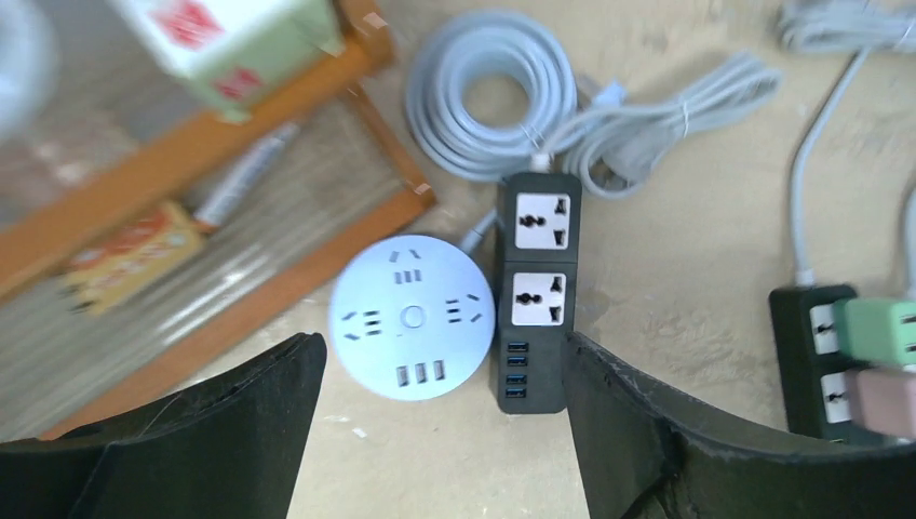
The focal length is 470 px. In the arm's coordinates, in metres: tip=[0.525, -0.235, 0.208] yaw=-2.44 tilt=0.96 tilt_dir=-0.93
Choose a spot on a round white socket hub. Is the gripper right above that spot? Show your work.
Round white socket hub: pixel (412, 316)
Spot straight below the gripper: (427, 331)
Gap right in the picture ≈ -0.010 m
Gap up in the picture ≈ 0.010 m
Picture right, in the arm's axes = (cos(yaw), sin(yaw)) = (cos(-2.44), sin(-2.44)) = (-0.764, -0.645)
Picture up, in the arm's axes = (-sin(yaw), cos(yaw)) = (0.645, -0.764)
Move = gap right × picture right + gap up × picture up = -0.010 × (-0.764, -0.645) + 0.010 × (0.645, -0.764) = (0.014, -0.001) m
New position = tip + move = (0.525, -0.235) + (0.014, -0.001) = (0.539, -0.236) m
Length of the move = √(0.014² + (-0.001)²) = 0.014 m
Lined up (within 0.02 m)? 0.014 < 0.02, so yes
